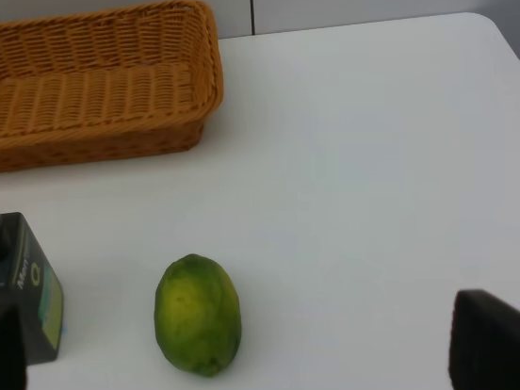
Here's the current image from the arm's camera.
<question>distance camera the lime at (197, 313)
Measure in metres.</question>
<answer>Approximately 0.356 m</answer>
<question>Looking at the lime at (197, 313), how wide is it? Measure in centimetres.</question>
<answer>Approximately 5.6 cm</answer>
